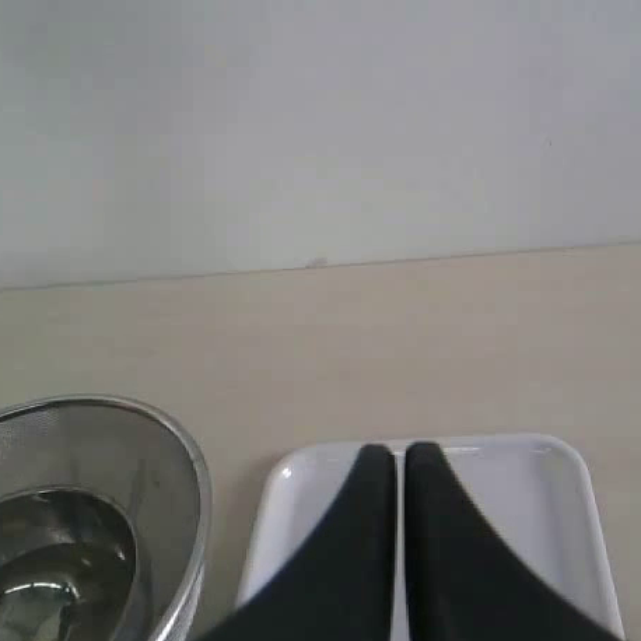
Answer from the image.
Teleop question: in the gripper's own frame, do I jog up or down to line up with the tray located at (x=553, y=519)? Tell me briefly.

The gripper should go down.

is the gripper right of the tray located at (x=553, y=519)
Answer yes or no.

no

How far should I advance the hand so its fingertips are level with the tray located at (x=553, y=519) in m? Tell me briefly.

I'd say 0.233 meters.

